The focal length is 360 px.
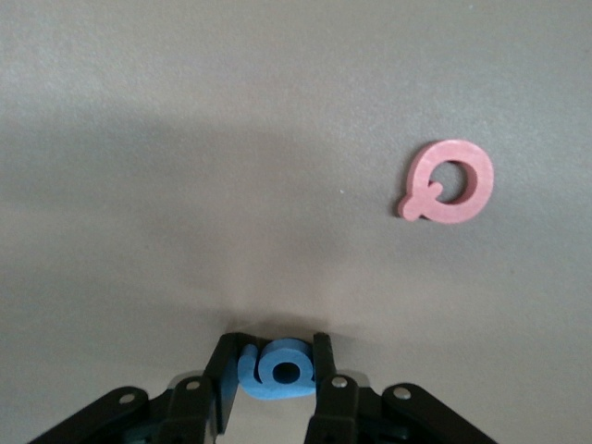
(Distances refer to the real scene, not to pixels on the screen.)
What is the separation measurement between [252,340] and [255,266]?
1.34 inches

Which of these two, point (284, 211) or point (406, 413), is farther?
point (284, 211)

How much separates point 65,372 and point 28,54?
133 mm

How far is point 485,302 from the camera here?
0.157m

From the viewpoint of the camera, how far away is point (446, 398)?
0.166 metres

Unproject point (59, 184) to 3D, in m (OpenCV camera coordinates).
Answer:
(-0.096, -0.016, 0.142)

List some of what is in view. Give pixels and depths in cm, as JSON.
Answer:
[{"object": "blue foam letter", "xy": [278, 371], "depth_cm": 14.8}]

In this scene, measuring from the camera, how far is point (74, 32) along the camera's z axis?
0.132m

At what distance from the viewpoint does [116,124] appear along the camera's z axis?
138 mm

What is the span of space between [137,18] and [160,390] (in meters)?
0.156

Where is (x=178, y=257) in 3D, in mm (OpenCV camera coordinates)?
(-50, 14, 150)

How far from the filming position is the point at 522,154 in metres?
0.144

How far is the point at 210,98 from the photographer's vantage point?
0.450 feet

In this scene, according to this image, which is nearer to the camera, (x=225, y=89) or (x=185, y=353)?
(x=225, y=89)

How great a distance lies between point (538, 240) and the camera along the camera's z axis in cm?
15.1

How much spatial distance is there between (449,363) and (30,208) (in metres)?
0.192

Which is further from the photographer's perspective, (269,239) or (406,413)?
(269,239)

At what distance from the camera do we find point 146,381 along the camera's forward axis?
6.34 inches
